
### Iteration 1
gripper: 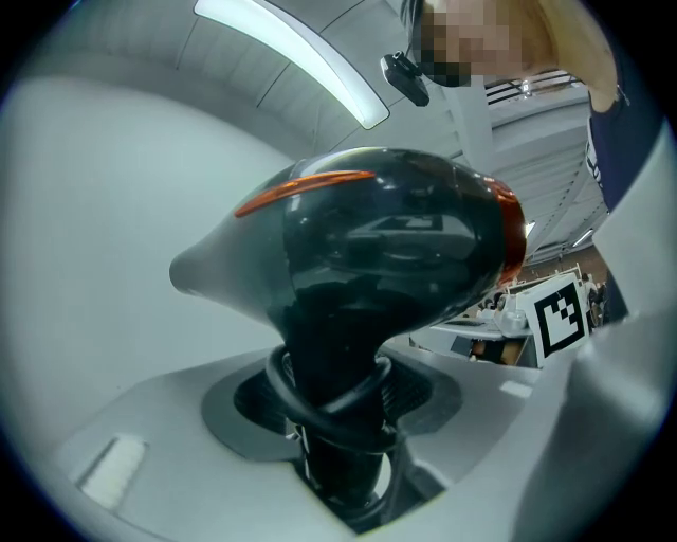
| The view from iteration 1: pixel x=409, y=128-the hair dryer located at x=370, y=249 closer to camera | the hair dryer located at x=370, y=249 |

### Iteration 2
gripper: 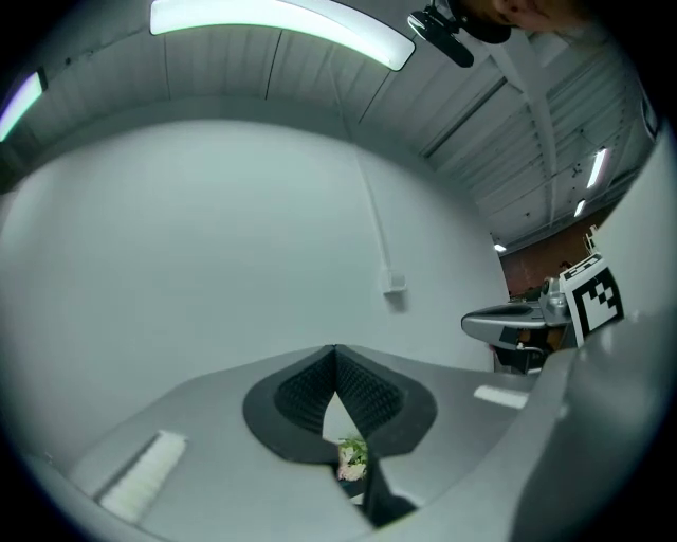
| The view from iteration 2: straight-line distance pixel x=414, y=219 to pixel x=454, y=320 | 58 centimetres |
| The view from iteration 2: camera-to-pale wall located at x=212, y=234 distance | 40 centimetres |
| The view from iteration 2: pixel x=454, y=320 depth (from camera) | 71 centimetres |
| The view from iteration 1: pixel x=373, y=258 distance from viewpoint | 6 centimetres |
